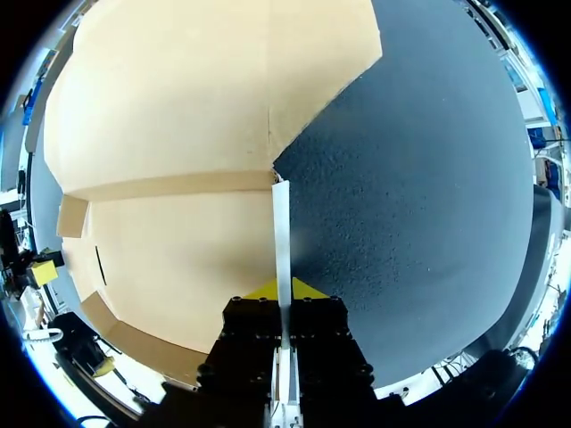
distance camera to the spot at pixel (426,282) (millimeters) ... 108
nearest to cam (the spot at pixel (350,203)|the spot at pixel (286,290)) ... spot at pixel (286,290)
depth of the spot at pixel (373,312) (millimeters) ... 112
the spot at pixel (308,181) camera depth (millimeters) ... 101
